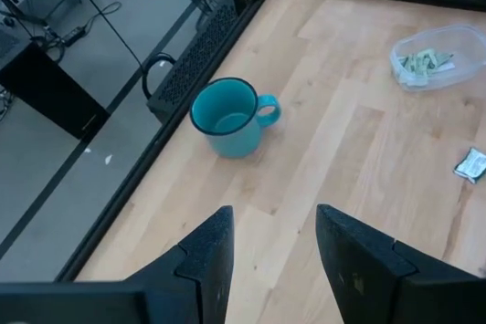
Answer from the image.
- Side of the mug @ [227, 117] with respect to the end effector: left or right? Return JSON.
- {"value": "left"}
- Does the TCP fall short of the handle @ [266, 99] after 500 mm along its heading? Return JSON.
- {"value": false}
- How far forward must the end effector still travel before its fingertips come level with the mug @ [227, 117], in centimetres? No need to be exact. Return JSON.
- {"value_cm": 44}
